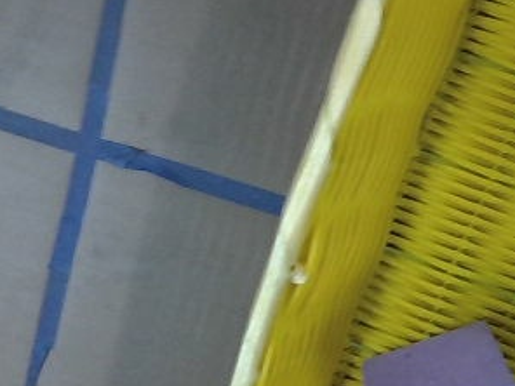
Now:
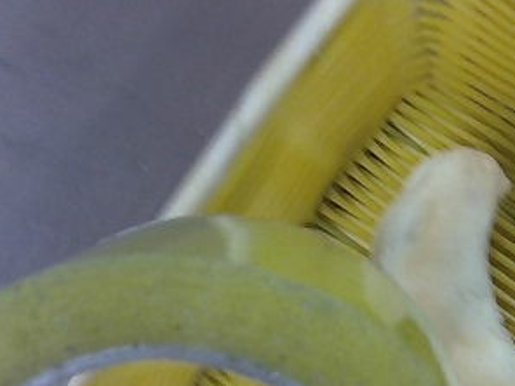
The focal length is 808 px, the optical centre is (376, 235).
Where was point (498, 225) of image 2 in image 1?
out of view
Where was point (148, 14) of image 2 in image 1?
out of view
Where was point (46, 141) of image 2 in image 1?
out of view
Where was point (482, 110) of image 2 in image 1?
out of view
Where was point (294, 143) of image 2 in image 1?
out of view
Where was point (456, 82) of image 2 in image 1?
out of view
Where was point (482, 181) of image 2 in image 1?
out of view
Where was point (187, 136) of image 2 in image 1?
out of view
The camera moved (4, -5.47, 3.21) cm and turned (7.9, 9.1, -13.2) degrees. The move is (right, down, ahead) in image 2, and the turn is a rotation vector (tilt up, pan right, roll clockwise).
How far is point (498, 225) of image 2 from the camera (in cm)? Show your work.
In image 1: out of view, so can't triangulate
Estimated depth ≈ 30.2 cm
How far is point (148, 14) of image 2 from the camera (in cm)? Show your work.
In image 1: out of view, so can't triangulate
Estimated depth ≈ 29.4 cm
